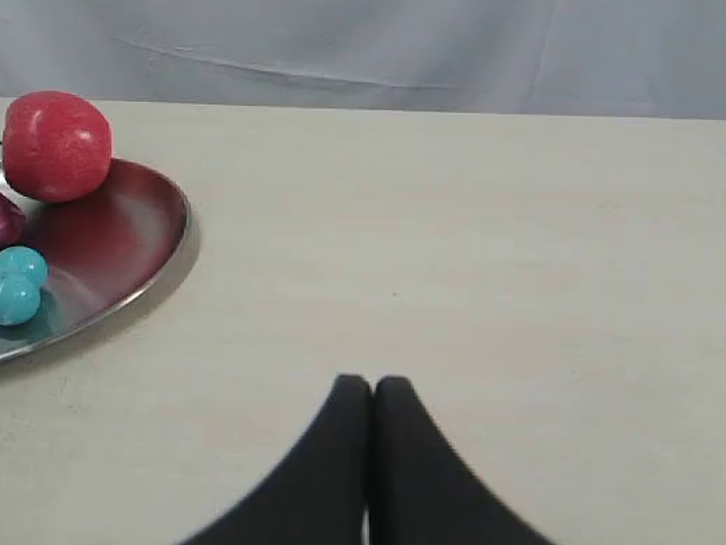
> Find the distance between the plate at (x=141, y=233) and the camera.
Around 19.2 inches
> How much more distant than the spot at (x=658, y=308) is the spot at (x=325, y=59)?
Around 25.8 inches
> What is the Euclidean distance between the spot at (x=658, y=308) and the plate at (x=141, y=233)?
Around 13.7 inches
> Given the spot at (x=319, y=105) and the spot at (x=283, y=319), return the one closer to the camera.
The spot at (x=283, y=319)
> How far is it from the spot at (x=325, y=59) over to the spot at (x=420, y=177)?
Around 23.0 inches
